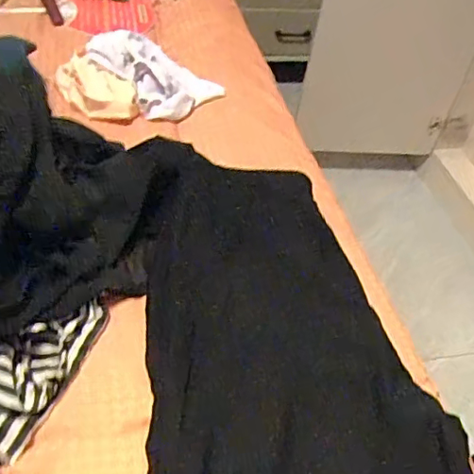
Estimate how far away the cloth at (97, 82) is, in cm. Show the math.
Endpoints: (59, 66), (138, 115)
Actual size ≈ 15.1 cm
Size in pixels = sqrt((138 - 59)^2 + (115 - 66)^2) = 93 px
Focal length ≈ 550 px
Distance = focal length * actual size / size in pixels = 550 * 15.1 / 93 = 89.3 cm
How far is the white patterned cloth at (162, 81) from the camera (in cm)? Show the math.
Endpoints: (89, 40), (194, 109)
Actual size ≈ 21.4 cm
Size in pixels = sqrt((194 - 89)^2 + (109 - 40)^2) = 126 px
Distance = focal length * actual size / size in pixels = 550 * 21.4 / 126 = 93.4 cm
